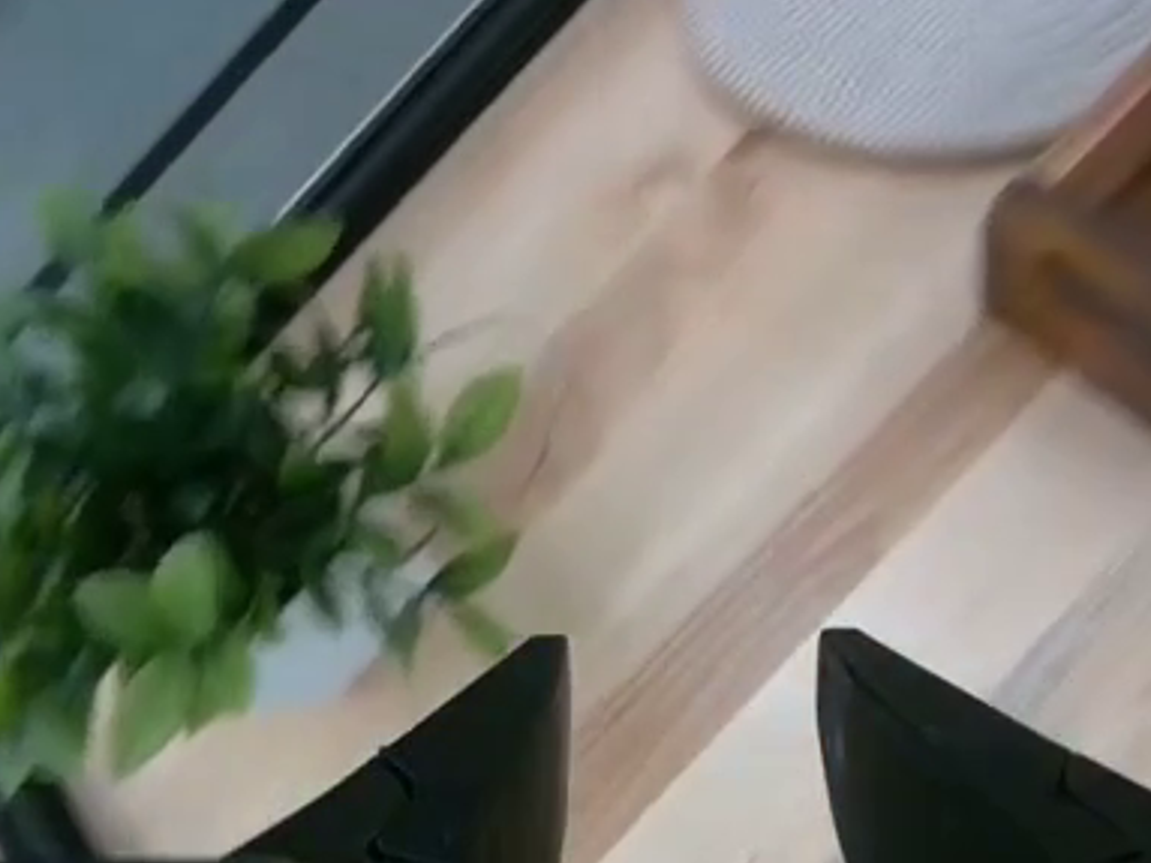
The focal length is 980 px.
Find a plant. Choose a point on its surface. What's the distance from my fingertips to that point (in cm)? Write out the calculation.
Where the fingertips would meet: pixel (699, 681), depth: about 11.0 cm
Plant: pixel (118, 473), depth: about 21.8 cm
Ahead = object depth - fingertip depth = 21.8 - 11.0 = 10.8 cm
Right of the fingertips: about -12.0 cm
Down from the fingertips: about -2.7 cm
Total distance = sqrt(ahead^2 + right^2 + down^2) = sqrt(10.8^2 + (-12.0)^2 + (-2.7)^2) = 16.4 cm
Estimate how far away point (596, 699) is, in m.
0.285
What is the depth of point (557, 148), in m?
0.350
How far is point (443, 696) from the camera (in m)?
0.302
